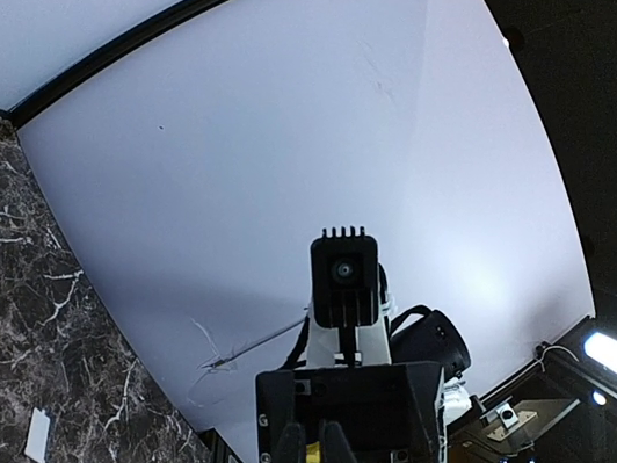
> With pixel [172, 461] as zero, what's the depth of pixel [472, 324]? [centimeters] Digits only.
26.5
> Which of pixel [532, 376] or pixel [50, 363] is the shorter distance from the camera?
pixel [50, 363]
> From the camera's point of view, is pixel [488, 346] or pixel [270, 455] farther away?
pixel [488, 346]
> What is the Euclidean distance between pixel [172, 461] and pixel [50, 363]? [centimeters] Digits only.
25.6
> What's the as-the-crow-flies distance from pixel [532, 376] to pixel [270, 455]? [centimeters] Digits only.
87.4
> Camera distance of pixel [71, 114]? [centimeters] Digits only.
62.6
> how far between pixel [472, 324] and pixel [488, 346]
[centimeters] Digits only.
7.9
